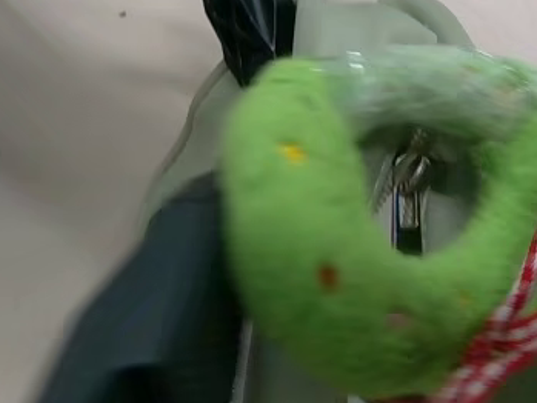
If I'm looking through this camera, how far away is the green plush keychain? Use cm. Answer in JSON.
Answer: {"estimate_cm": 6.8}
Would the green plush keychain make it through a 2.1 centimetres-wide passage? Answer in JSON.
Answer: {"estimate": false}
